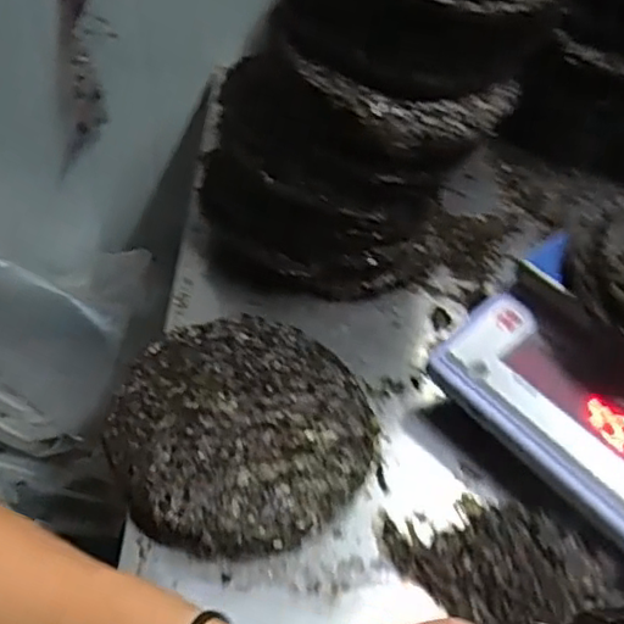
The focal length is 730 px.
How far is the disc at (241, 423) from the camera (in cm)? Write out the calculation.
Edge pixels: (104, 438), (379, 438)
Real size ≈ 21.7 cm
Apparent size = 379 - 104 = 275 px
Distance from the camera = focal length * real size / apparent size = 730 * 21.7 / 275 = 57.6 cm
